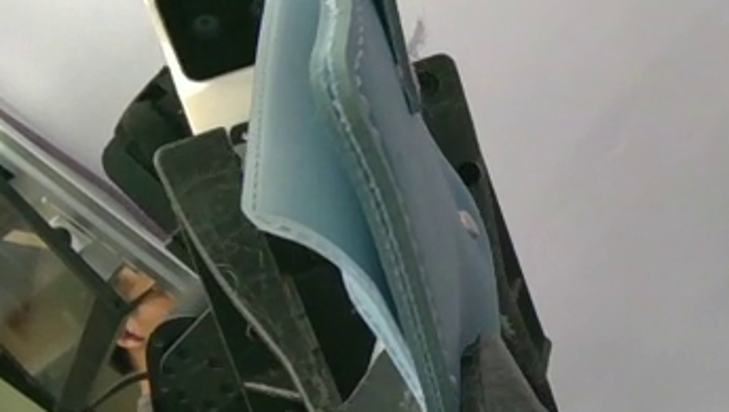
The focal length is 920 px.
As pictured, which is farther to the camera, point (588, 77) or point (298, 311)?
point (588, 77)

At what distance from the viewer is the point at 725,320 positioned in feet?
2.281

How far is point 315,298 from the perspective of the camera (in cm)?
28.0

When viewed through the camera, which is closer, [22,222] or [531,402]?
[531,402]

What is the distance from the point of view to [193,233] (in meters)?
0.262

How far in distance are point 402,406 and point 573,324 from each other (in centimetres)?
64.8

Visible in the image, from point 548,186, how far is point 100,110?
35.9cm

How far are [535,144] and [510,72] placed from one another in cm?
5.8

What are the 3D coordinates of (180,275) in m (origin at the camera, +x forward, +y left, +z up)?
(0.763, 0.147, -0.057)

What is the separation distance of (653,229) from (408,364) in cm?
60.8

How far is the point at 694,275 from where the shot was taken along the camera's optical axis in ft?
2.257

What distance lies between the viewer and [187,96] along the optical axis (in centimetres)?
30.9

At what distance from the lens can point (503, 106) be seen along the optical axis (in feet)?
2.208

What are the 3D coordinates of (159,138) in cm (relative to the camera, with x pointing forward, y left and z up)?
(35.7, 7.6, 2.5)

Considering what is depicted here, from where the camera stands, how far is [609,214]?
685 mm

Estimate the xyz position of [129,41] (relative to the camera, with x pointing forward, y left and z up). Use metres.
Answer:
(0.724, 0.176, 0.125)

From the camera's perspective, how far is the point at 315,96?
0.116 meters

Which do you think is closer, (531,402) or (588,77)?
(531,402)

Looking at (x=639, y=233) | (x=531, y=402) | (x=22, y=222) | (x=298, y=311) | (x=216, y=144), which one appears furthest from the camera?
(x=639, y=233)

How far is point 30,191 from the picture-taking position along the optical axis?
772 mm

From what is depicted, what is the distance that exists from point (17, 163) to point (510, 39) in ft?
1.327

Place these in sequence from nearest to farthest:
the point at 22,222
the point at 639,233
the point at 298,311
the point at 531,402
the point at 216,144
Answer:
the point at 531,402, the point at 298,311, the point at 216,144, the point at 22,222, the point at 639,233
